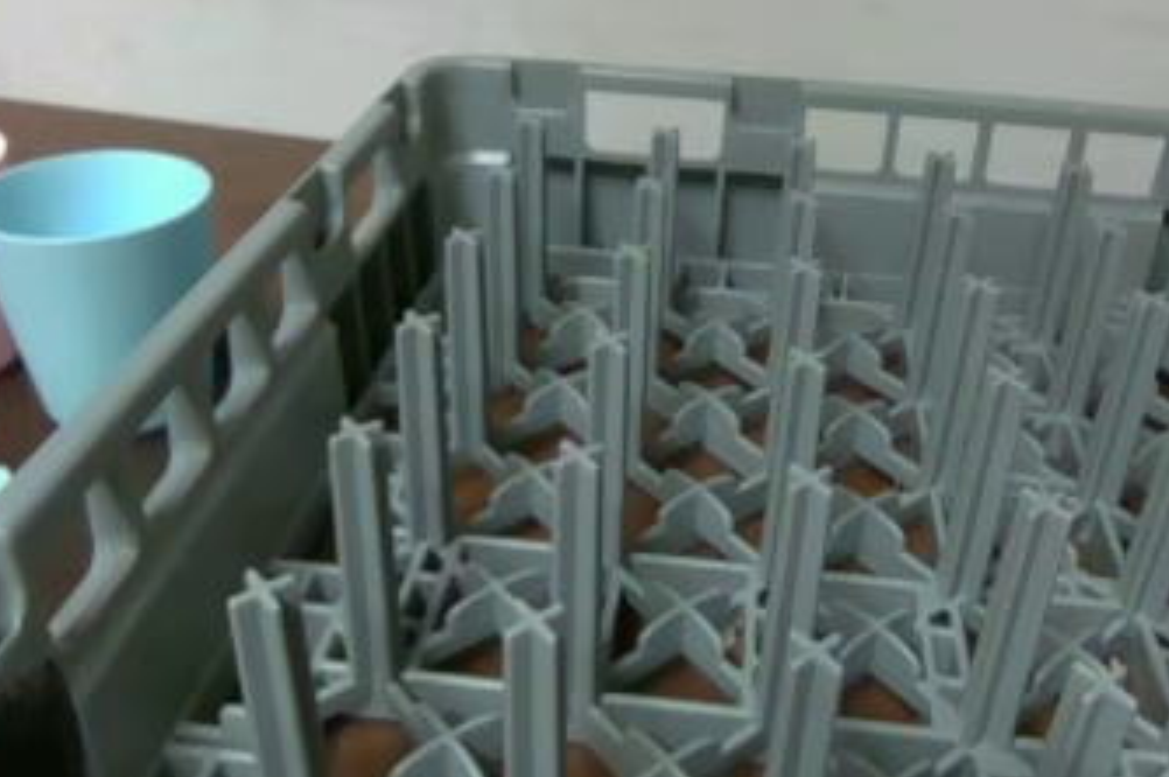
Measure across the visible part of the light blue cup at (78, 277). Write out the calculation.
Actual span ≈ 6.9 cm
Edges: (5, 308), (211, 222)
Apparent span = √((211 - 5)² + (308 - 222)²) = 223 px
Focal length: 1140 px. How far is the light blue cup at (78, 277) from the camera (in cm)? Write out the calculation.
Distance from the camera = focal length × actual span / apparent span = 1140 × 6.9 / 223 = 35.3 cm
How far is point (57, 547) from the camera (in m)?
0.25
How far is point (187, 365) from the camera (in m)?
0.28
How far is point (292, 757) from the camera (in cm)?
24.3
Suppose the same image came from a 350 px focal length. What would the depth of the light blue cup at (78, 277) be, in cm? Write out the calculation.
Distance from the camera = focal length × actual span / apparent span = 350 × 6.9 / 223 = 10.8 cm
